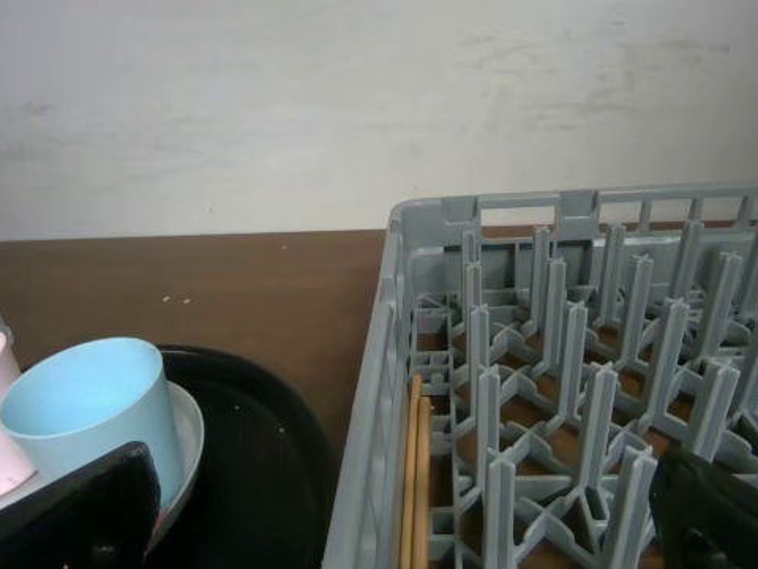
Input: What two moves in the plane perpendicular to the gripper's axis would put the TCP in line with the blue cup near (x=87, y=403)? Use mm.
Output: left: 174 millimetres, then down: 108 millimetres
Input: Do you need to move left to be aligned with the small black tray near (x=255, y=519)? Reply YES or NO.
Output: YES
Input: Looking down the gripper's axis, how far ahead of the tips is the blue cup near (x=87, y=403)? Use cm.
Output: 15.8 centimetres
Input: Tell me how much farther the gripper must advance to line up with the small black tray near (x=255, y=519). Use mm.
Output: 132 millimetres
